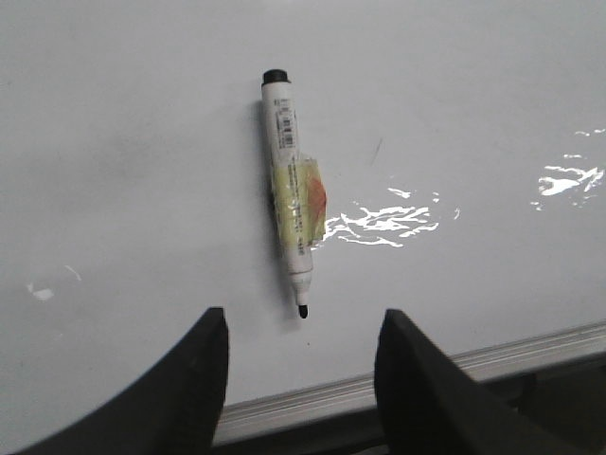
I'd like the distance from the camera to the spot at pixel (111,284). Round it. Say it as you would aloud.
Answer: Twenty-five centimetres.
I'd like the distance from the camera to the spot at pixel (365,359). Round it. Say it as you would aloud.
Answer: Twenty-seven centimetres.
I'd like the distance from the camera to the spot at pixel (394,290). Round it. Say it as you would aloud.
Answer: Twenty-seven centimetres.
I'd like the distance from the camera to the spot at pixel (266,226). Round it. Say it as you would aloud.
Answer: Twenty-six centimetres.
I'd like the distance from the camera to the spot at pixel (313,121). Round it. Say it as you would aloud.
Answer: Twenty-six centimetres.
